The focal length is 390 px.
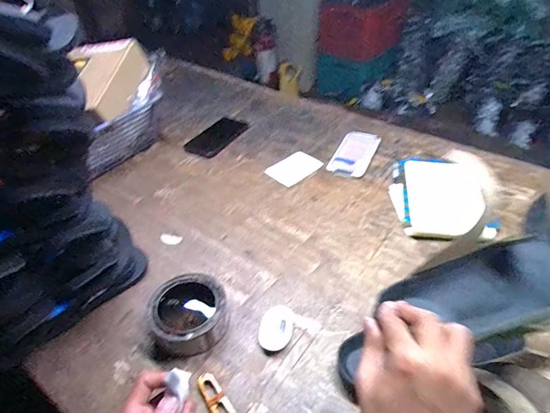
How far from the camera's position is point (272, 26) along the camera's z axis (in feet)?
7.43

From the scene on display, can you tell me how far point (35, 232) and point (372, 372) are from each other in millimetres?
408

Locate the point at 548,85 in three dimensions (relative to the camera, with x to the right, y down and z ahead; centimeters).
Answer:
(137.0, -60.5, 189.0)

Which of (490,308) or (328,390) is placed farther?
(328,390)

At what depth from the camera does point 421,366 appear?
0.932 feet

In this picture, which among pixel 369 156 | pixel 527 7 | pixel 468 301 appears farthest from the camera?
pixel 527 7

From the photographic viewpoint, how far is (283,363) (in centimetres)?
50.1

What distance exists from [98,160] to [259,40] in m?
1.80

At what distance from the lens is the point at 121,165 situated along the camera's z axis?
854mm

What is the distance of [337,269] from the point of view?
2.017ft

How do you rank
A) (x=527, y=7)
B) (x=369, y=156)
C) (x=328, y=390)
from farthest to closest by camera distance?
(x=527, y=7), (x=369, y=156), (x=328, y=390)

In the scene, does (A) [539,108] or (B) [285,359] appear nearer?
(B) [285,359]

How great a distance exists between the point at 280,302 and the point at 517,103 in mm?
1980

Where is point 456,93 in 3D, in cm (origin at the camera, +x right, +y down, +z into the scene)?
(100.3, -62.5, 210.2)

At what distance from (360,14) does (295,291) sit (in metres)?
2.05

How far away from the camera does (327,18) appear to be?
85.02 inches

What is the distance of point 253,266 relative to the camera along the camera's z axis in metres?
0.63

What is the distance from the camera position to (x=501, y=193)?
735 mm

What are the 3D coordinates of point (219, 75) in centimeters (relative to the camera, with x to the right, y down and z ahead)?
(-17.0, -40.0, 118.8)

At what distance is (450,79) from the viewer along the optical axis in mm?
2147

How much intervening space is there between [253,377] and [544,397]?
0.35 meters

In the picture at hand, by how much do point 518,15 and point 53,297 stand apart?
236.5 centimetres
